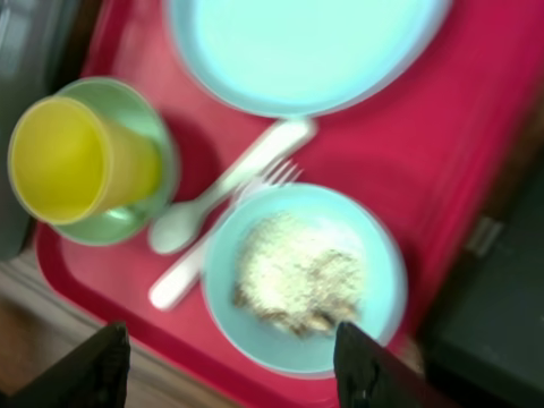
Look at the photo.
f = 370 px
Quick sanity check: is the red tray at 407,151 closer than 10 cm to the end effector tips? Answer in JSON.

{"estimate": false}

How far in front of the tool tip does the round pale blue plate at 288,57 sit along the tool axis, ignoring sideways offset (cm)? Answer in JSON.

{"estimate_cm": 21.1}

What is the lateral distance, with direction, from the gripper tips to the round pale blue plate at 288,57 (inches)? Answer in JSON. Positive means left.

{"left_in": -1.6}

